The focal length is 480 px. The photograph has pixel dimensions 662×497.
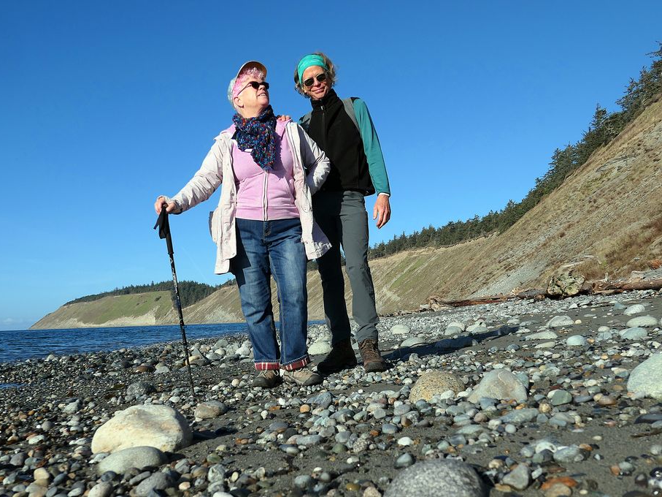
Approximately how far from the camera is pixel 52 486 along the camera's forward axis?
2577 mm

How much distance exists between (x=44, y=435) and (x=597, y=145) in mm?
68783

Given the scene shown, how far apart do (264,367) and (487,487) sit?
10.3 feet

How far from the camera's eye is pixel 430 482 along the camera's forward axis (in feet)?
6.73

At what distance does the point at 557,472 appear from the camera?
222 cm

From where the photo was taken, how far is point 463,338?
7414mm

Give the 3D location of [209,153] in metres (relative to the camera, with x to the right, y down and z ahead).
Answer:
(-1.25, -0.98, 4.89)

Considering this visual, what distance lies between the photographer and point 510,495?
6.78ft

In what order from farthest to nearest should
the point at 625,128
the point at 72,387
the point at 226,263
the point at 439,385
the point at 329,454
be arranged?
the point at 625,128 → the point at 72,387 → the point at 226,263 → the point at 439,385 → the point at 329,454

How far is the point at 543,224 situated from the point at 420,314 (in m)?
24.9

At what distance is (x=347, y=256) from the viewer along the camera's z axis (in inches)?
207

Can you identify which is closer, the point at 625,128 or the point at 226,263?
the point at 226,263

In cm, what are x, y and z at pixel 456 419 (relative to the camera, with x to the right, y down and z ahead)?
(78, 107, 308)

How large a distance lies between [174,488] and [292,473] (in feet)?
1.99

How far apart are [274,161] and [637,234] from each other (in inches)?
911

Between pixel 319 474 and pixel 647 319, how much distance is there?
523 cm

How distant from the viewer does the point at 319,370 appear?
5459mm

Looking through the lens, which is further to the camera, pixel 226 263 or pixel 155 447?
pixel 226 263

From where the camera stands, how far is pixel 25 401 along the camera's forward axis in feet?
20.5

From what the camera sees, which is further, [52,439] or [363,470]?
[52,439]

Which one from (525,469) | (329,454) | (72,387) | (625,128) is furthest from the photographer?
(625,128)

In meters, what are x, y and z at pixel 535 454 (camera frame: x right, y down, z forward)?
(0.97, 0.98, 2.38)

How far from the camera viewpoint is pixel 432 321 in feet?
45.0
